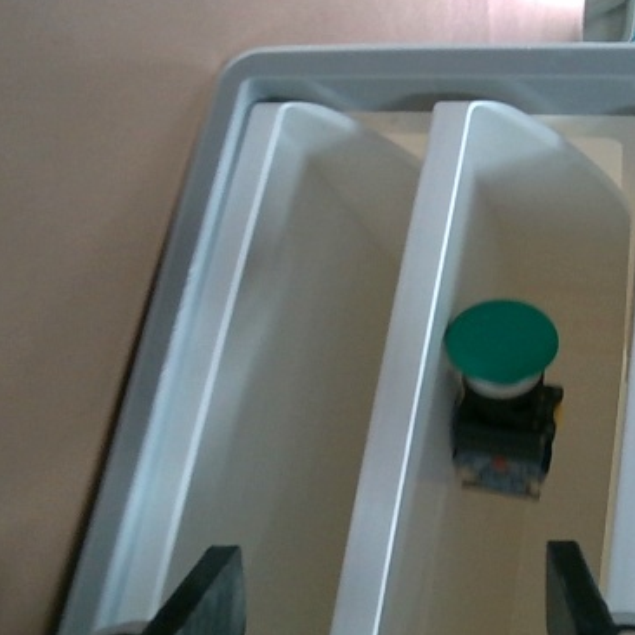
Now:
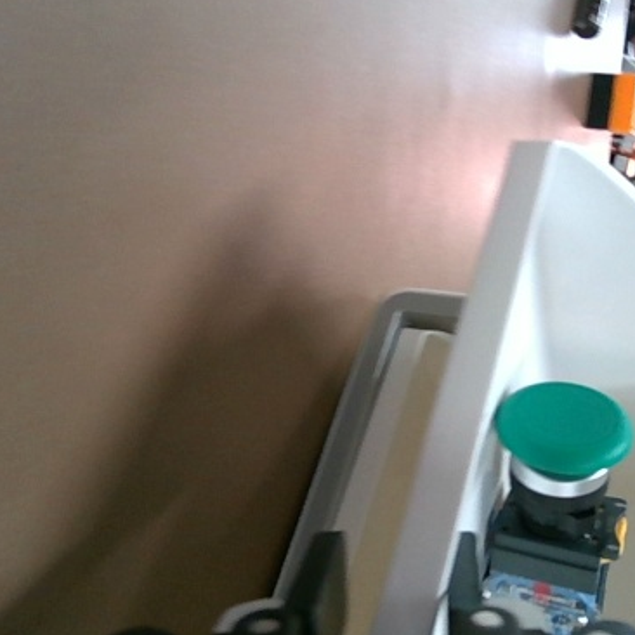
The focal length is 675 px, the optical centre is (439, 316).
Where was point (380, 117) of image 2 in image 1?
out of view
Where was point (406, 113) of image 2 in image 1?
out of view
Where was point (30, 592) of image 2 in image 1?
out of view
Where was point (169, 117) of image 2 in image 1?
out of view
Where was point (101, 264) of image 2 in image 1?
out of view
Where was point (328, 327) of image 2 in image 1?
[124, 102]
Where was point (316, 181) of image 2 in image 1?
out of view
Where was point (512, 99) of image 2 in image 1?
out of view
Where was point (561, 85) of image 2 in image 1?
out of view
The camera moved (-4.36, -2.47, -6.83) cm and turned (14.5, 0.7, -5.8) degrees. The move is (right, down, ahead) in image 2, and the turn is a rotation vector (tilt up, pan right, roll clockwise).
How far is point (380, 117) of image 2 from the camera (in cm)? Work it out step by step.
In image 1: out of view, so can't triangulate
Depth ≈ 28.5 cm
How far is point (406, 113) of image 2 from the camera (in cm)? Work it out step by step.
In image 1: out of view, so can't triangulate
Depth ≈ 31.0 cm
